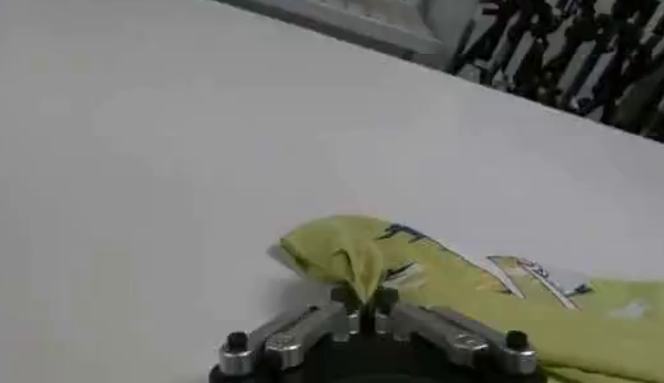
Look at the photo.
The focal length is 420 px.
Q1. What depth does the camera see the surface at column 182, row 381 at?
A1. 17.2 cm

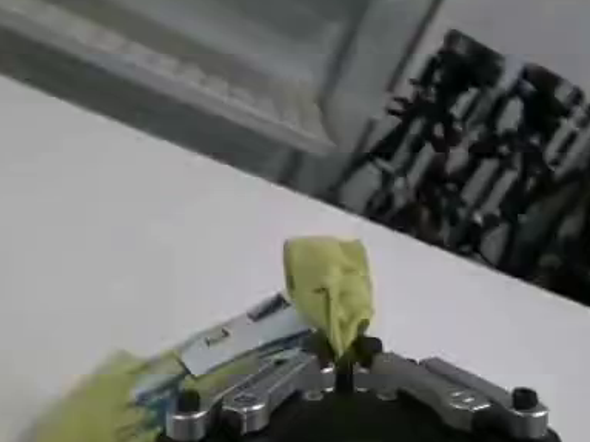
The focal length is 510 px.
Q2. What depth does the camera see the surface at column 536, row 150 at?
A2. 133.9 cm

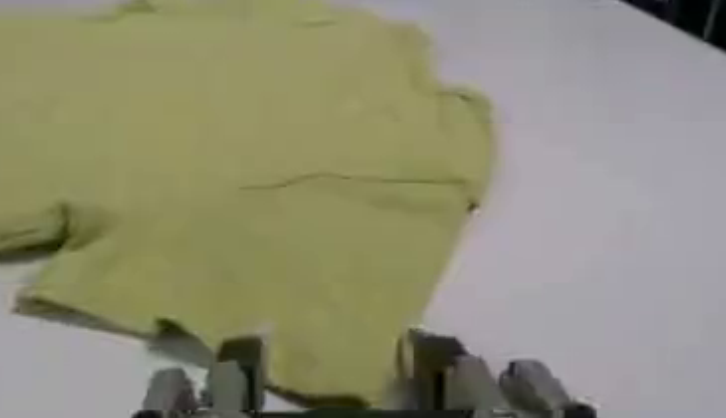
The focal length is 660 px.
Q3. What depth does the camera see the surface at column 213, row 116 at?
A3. 38.4 cm

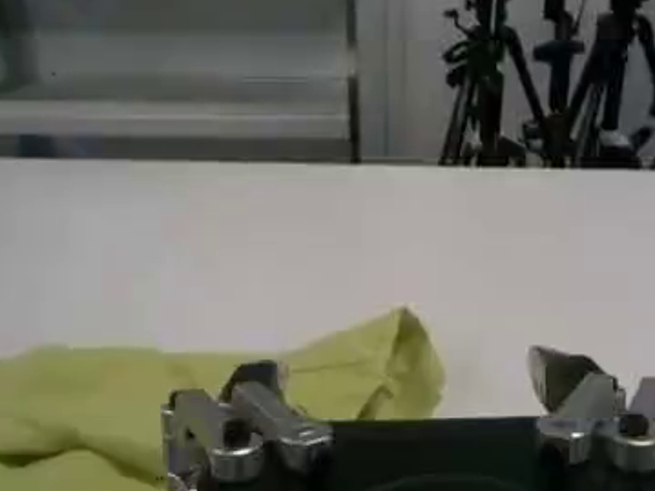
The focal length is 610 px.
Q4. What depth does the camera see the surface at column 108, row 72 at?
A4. 161.5 cm

